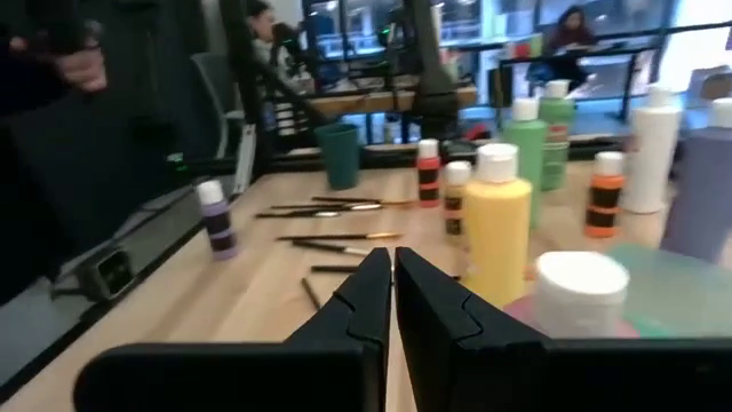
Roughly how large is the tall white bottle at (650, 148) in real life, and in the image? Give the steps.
Actual size ≈ 16.2 cm
Edge pixels: (640, 213), (661, 86)
Size in the image = √((661 − 640)² + (213 − 86)²) = 129 px
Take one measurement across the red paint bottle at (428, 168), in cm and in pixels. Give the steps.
Actual size ≈ 10.5 cm
Edge pixels: (428, 139), (428, 207)
Size in the image = 207 − 139 = 68 px
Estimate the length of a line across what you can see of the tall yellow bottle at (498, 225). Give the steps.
Actual size ≈ 4.8 cm
Edge pixels: (463, 223), (529, 227)
Size in the image = √((529 − 463)² + (227 − 223)²) = 66 px
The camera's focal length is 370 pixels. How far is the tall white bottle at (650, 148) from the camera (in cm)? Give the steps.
Distance = focal length × actual size ÷ size in the image = 370 × 16.2 ÷ 129 = 46.5 cm
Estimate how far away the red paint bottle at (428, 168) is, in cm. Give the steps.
Distance = focal length × actual size ÷ size in the image = 370 × 10.5 ÷ 68 = 57.1 cm
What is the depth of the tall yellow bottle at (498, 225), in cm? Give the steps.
Distance = focal length × actual size ÷ size in the image = 370 × 4.8 ÷ 66 = 26.9 cm
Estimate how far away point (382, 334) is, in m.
0.062
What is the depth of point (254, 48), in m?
0.702
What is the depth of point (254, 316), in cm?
37.2
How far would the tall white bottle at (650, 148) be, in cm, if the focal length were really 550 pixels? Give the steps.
Distance = focal length × actual size ÷ size in the image = 550 × 16.2 ÷ 129 = 69.1 cm
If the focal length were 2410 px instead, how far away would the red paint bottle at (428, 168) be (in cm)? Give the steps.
Distance = focal length × actual size ÷ size in the image = 2410 × 10.5 ÷ 68 = 372.1 cm
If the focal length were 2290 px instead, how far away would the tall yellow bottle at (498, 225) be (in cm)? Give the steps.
Distance = focal length × actual size ÷ size in the image = 2290 × 4.8 ÷ 66 = 166.5 cm
